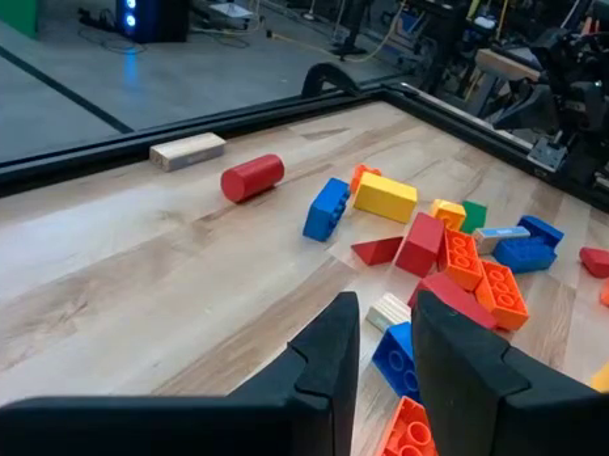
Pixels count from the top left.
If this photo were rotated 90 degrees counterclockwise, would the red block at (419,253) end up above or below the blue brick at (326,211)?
above
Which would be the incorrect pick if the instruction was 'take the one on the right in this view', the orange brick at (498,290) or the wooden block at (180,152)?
the wooden block
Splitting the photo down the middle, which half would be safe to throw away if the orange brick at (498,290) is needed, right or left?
left
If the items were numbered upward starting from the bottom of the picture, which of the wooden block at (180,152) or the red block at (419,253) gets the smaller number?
the red block
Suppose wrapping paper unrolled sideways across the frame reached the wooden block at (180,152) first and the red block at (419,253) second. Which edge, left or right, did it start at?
left
